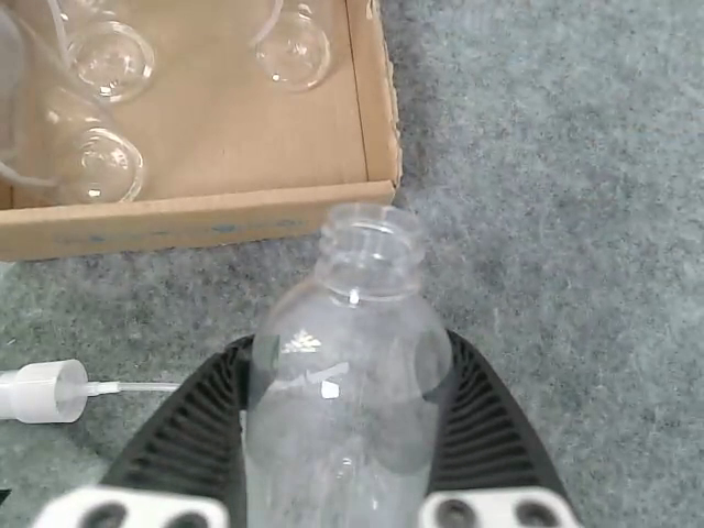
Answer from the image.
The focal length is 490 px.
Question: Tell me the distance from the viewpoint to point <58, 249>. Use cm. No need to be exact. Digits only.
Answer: 18

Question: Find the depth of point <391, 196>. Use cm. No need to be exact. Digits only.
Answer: 17

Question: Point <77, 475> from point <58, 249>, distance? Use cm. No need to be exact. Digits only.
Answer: 9

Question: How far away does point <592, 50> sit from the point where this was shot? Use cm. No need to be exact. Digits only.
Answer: 24

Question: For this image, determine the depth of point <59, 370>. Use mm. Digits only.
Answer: 195

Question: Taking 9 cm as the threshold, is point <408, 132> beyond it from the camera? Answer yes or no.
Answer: Yes

